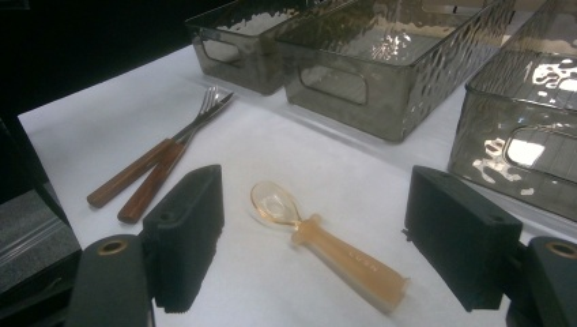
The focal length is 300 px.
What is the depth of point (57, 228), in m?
1.175
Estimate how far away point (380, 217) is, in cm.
22.0
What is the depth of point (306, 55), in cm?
28.7
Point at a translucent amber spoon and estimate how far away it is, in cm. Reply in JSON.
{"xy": [376, 281], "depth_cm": 17.2}
